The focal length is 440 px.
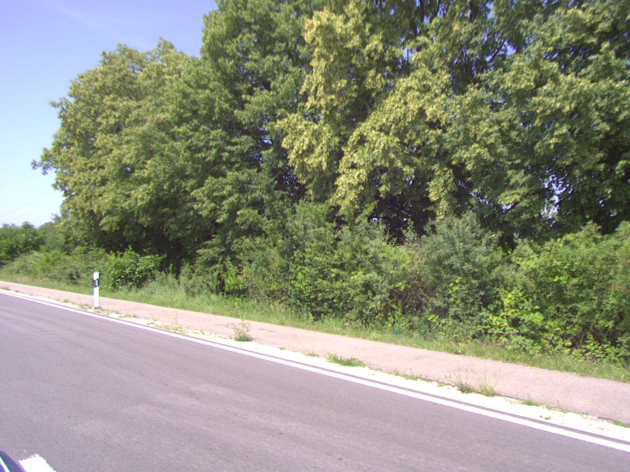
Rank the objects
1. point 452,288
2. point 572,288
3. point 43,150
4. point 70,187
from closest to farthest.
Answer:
point 572,288 → point 452,288 → point 70,187 → point 43,150

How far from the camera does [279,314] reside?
45.4 feet

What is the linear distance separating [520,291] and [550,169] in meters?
2.76

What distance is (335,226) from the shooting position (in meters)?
12.4

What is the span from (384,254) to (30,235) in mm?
46039

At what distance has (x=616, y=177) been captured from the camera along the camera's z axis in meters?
8.21

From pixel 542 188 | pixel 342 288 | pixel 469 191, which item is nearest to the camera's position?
pixel 542 188

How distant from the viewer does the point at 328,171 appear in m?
13.4

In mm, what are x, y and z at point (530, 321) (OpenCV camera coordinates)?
(4046, 1557, 7940)

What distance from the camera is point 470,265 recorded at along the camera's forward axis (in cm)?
943

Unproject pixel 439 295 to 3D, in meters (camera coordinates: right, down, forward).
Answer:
(3.20, 1.47, 11.07)

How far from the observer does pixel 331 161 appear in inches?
534

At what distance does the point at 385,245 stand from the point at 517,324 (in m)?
3.28

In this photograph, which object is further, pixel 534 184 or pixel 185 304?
pixel 185 304

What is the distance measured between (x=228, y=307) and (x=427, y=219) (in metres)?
7.57

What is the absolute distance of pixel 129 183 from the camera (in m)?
26.6

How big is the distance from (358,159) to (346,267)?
294 cm

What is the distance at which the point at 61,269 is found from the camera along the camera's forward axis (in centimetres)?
3340

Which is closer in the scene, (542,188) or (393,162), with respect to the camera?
(542,188)

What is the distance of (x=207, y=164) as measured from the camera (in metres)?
20.3

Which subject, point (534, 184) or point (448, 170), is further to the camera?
point (448, 170)

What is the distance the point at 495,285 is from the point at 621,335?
2.55 metres

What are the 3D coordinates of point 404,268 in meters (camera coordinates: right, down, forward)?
(2.15, 0.75, 10.37)
